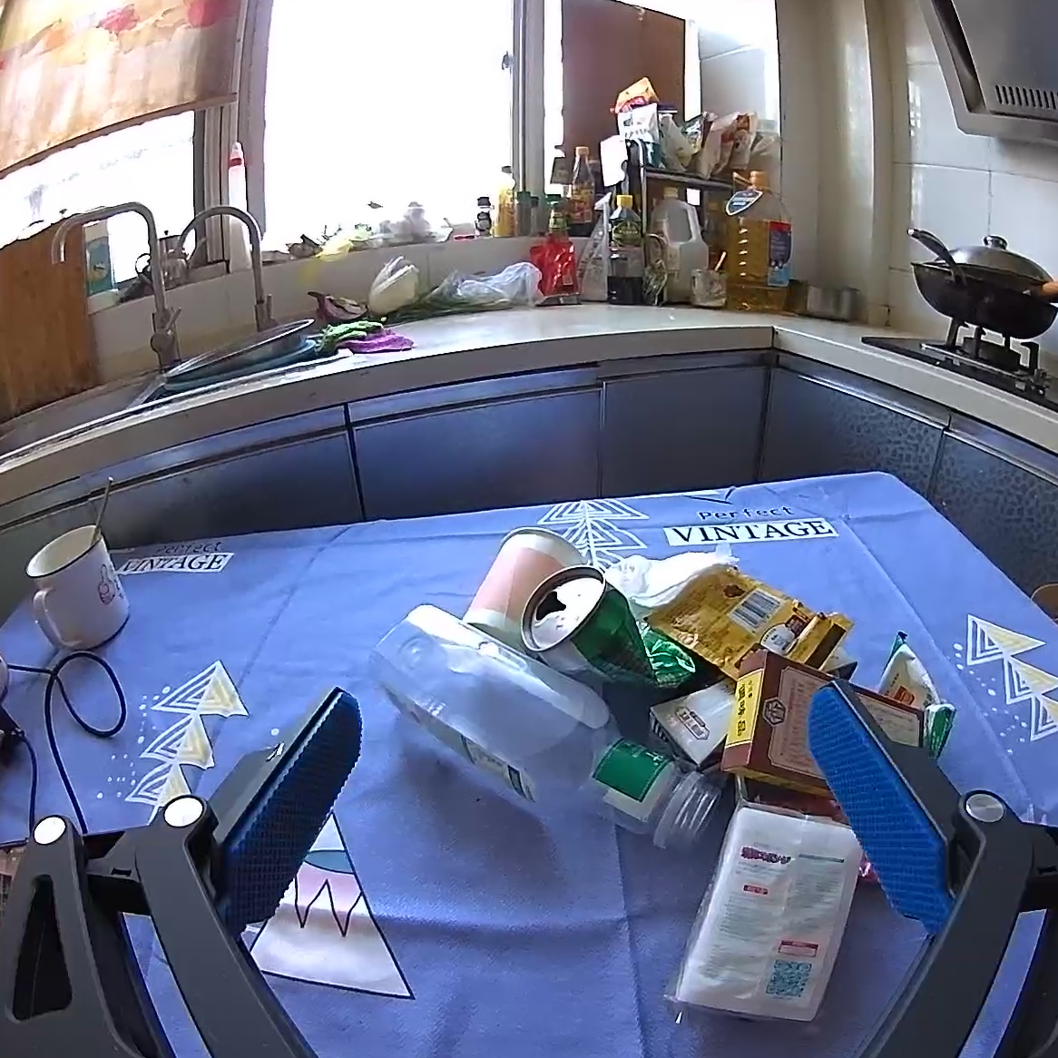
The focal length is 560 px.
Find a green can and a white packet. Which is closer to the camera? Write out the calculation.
Green can: at (577, 623), depth ≈ 27.3 cm
White packet: at (763, 943), depth ≈ 17.7 cm
Compare the depths: 17.7 < 27.3
Closer: white packet
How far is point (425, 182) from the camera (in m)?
1.078
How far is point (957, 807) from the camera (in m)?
0.066
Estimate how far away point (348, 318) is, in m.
0.972
